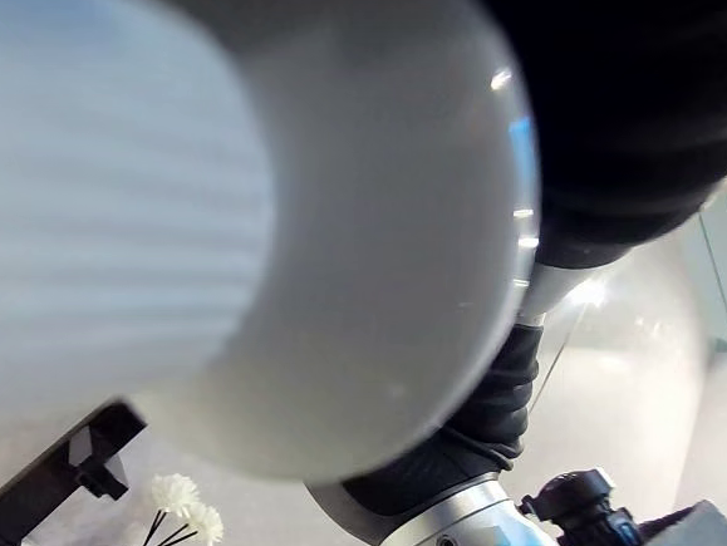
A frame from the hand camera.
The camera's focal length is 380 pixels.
the white ribbed cap @ x=140, y=198 distance from lens: 0.077 metres
depth of the spot at x=323, y=108: 0.092 metres
the spot at x=254, y=254 depth value: 0.099 metres
measured depth of the spot at x=457, y=4: 0.087 metres
nearest to cam (the spot at x=249, y=168|the spot at x=108, y=109): The spot at x=108, y=109
the spot at x=43, y=283 depth from viewpoint: 0.091 metres
the spot at x=354, y=18 z distance from camera: 0.086 metres
